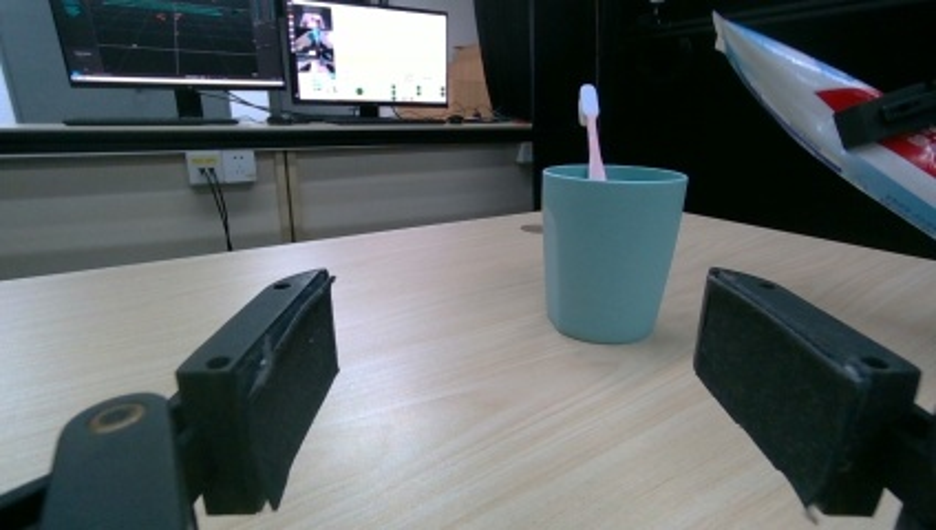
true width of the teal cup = 7.6 cm
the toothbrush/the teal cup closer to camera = the teal cup
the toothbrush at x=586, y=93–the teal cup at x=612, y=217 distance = 13.3 cm
